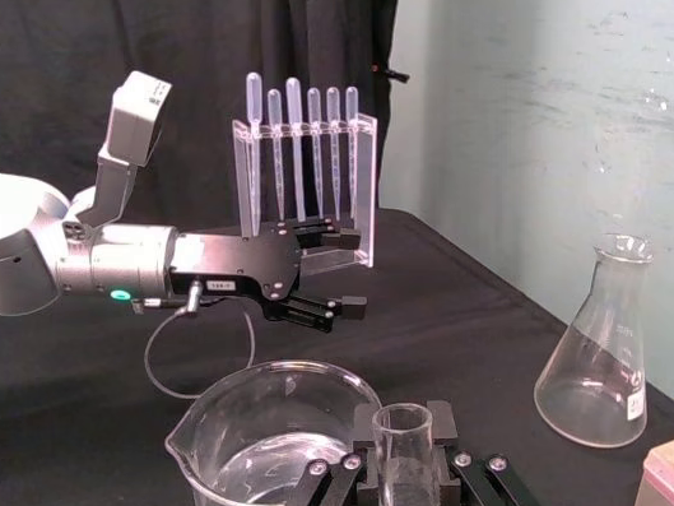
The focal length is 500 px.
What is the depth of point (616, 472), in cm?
35.7
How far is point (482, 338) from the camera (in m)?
0.510
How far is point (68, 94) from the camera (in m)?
1.060
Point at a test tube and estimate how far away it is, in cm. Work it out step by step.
Location: (403, 459)
Edge pixels: (376, 464), (435, 460)
Size in pixels = √((435 − 376)² + (464 − 460)²) = 59 px
True size ≈ 1.7 cm
Distance = focal length × true size ÷ size in pixels = 500 × 1.7 ÷ 59 = 14.4 cm
